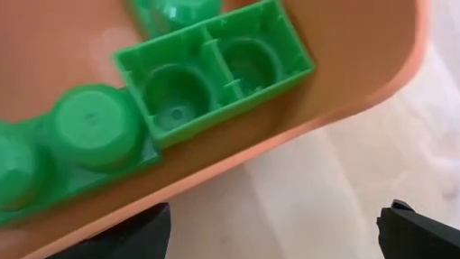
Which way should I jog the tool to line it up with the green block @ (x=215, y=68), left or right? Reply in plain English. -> The side of the gripper that the green block @ (x=215, y=68) is on is the left.
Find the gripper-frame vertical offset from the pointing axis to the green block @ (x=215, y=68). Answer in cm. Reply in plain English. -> In gripper coordinates, the vertical correction needed to align with the green block @ (x=215, y=68) is 5.1 centimeters up.
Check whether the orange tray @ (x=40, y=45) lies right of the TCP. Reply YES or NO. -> NO
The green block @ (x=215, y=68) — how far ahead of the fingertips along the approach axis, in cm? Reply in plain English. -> The gripper's remaining advance to be level with the green block @ (x=215, y=68) is 1.0 centimeters.
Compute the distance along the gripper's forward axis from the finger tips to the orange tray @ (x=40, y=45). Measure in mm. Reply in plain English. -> To be level with the orange tray @ (x=40, y=45), the gripper must still advance 39 millimeters.
